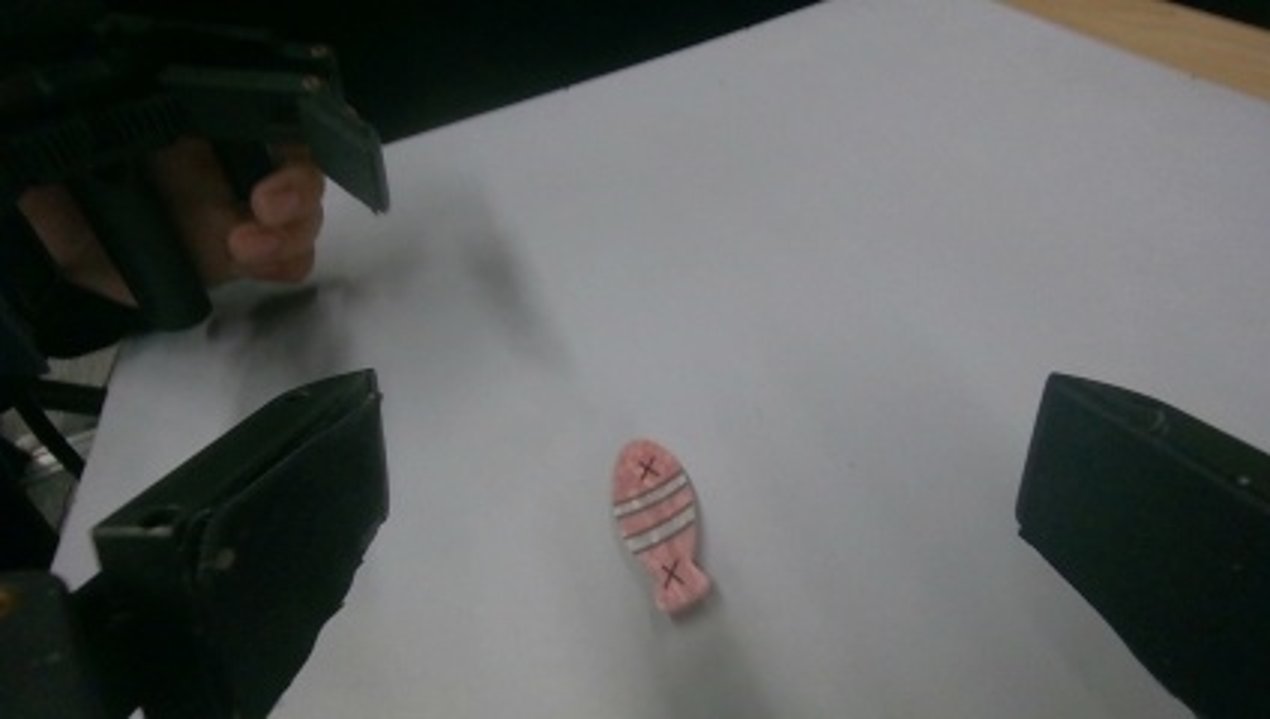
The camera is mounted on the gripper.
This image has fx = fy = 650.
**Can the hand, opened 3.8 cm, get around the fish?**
Yep

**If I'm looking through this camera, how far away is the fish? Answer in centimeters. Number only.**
19.5

